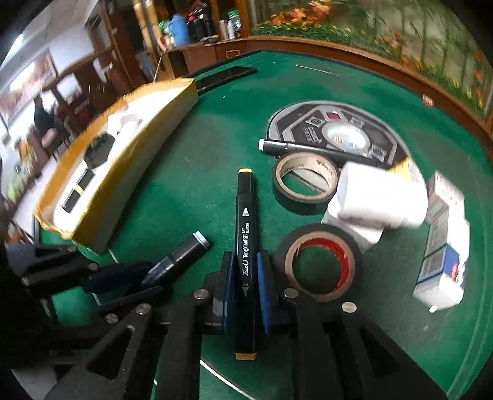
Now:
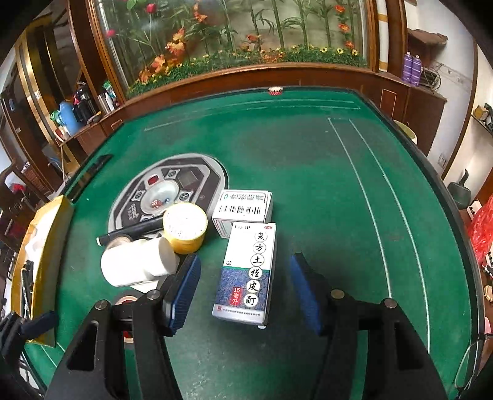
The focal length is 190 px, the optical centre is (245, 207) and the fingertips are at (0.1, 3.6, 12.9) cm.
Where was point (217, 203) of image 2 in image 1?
[436, 182]
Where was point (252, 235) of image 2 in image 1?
[460, 225]
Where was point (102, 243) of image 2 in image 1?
[266, 150]
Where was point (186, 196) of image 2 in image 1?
[379, 153]
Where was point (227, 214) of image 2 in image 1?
[444, 197]
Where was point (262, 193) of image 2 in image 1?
[460, 193]
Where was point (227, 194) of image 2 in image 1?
[439, 178]
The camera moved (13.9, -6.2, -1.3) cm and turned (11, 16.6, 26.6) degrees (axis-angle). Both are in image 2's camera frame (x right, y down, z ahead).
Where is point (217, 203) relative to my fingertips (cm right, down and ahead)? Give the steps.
Same point in image 1: (436, 182)
Lens distortion: too large to triangulate
Estimated depth ≈ 16.8 cm
Right of the camera = (x - centre x) · depth / focal length = (217 - 245) · 16.8 / 190 = -2.5 cm
Down from the camera = (y - centre y) · depth / focal length = (203 - 207) · 16.8 / 190 = -0.4 cm
Offset = (right, down, depth) - fingertips = (-2.5, -0.4, 16.8) - (0.1, 3.6, 12.9) = (-2.6, -4.0, 3.9) cm
Between the fingers? no
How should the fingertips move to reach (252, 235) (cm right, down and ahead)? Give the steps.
Same point in image 1: (460, 225)
Lens distortion: too large to triangulate
Estimated depth ≈ 14.2 cm
Right of the camera = (x - centre x) · depth / focal length = (252 - 245) · 14.2 / 190 = 0.5 cm
Down from the camera = (y - centre y) · depth / focal length = (235 - 207) · 14.2 / 190 = 2.1 cm
Offset = (right, down, depth) - fingertips = (0.5, 2.1, 14.2) - (0.1, 3.6, 12.9) = (0.4, -1.5, 1.3) cm
Between the fingers? no
